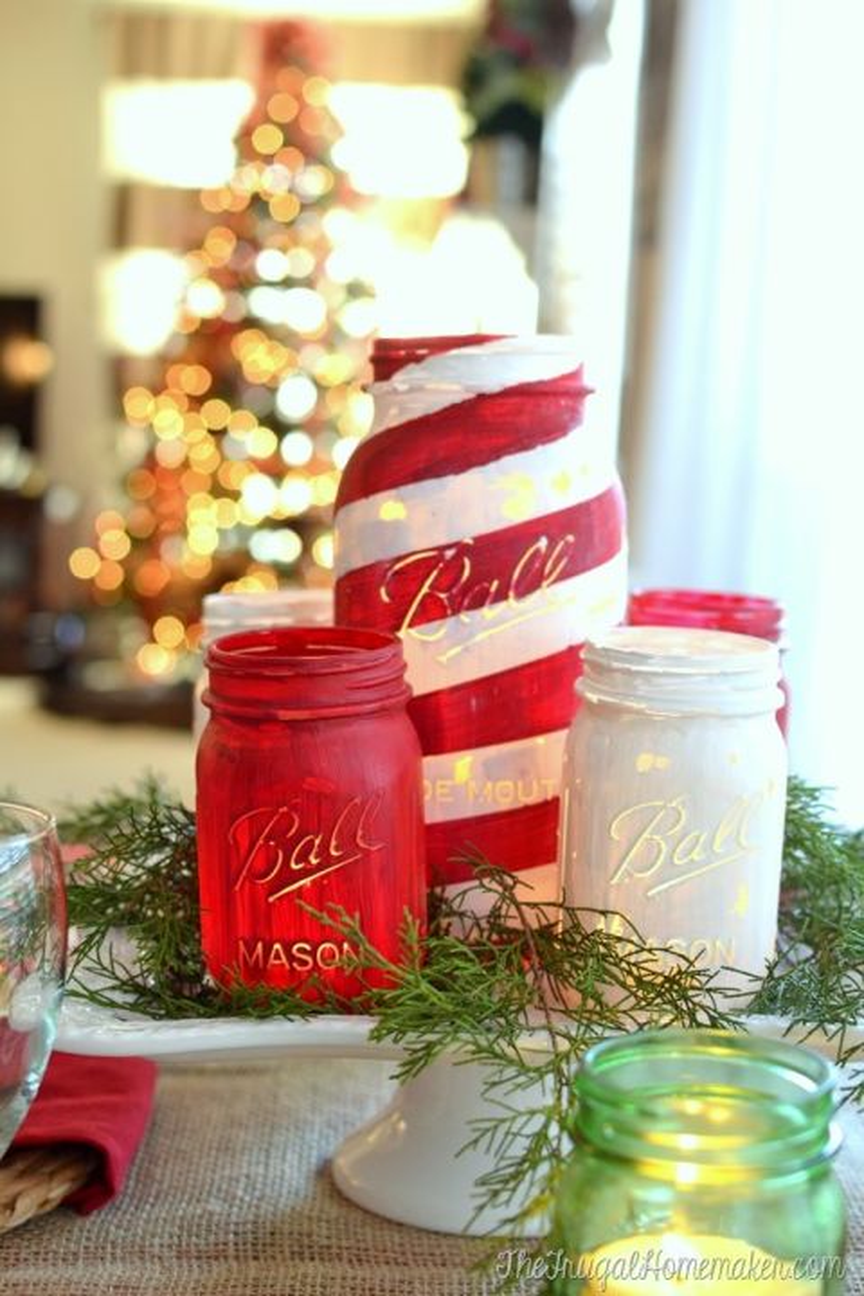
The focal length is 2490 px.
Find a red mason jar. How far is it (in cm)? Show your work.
Location: (306, 803)
Endpoints: (303, 994), (317, 627)
Span in pixels = sqrt((317 - 303)^2 + (994 - 627)^2) = 367 px
Real span ≈ 12.8 cm
Distance from the camera = focal length * real span / span in pixels = 2490 * 12.8 / 367 = 86.8 cm
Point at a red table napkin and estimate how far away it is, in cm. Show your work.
Location: (92, 1116)
Endpoints: (87, 1214), (96, 1059)
Span in pixels = sqrt((96 - 87)^2 + (1214 - 1059)^2) = 155 px
Real span ≈ 6.0 cm
Distance from the camera = focal length * real span / span in pixels = 2490 * 6.0 / 155 = 96.4 cm
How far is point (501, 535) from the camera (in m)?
0.931
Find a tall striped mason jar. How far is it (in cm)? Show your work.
Location: (486, 575)
Endpoints: (476, 337), (530, 899)
Span in pixels = sqrt((530 - 476)^2 + (899 - 337)^2) = 565 px
Real span ≈ 21.3 cm
Distance from the camera = focal length * real span / span in pixels = 2490 * 21.3 / 565 = 93.9 cm
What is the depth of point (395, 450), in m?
0.939
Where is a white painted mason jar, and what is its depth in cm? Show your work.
Location: (677, 792)
Endpoints: (663, 627), (720, 983)
Span in pixels = sqrt((720 - 663)^2 + (983 - 627)^2) = 361 px
Real span ≈ 12.6 cm
Distance from the camera = focal length * real span / span in pixels = 2490 * 12.6 / 361 = 86.9 cm
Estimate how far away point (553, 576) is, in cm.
93.9
